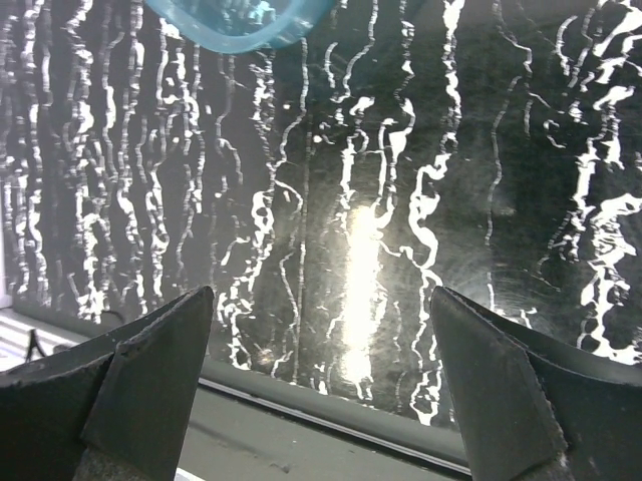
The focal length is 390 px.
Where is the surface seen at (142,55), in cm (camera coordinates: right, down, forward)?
(-22.2, -23.1, 47.3)

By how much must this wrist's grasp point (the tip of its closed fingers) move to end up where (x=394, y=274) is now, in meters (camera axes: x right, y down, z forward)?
(0.065, 0.007, 0.210)

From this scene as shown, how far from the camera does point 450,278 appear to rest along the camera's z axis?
33.7cm

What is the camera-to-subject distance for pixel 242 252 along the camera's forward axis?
0.434 m

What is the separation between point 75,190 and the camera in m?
0.559

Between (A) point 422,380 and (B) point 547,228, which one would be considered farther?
(A) point 422,380

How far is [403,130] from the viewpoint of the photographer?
34.2cm

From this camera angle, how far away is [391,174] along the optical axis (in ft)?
1.153

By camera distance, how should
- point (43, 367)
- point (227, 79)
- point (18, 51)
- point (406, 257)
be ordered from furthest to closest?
1. point (18, 51)
2. point (227, 79)
3. point (406, 257)
4. point (43, 367)

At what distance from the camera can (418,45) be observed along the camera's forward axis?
33.0 centimetres

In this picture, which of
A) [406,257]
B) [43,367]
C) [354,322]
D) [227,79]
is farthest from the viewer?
[227,79]

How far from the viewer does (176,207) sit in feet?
1.552

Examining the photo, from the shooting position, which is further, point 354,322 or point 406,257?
point 354,322

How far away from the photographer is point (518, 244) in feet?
1.020

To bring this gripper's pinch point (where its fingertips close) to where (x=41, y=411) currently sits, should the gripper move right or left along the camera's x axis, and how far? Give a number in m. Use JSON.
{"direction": "left", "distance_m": 0.042}

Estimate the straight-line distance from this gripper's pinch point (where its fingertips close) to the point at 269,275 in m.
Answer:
0.278

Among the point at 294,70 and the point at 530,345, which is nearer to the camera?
the point at 530,345

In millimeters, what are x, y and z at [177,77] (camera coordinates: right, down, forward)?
(-172, -194, 453)

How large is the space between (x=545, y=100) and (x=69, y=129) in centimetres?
59.2

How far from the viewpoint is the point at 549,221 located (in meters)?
0.300

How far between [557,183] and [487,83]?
0.314 ft

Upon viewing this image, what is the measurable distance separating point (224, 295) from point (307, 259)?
12.0 centimetres

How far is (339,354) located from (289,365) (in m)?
0.063

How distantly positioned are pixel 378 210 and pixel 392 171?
3.7 cm

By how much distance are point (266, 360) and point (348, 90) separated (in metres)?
0.293

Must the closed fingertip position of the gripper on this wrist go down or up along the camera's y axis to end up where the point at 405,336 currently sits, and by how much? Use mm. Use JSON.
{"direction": "down", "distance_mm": 65}

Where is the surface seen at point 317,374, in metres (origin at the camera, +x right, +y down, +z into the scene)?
(-0.008, 0.134, 0.407)
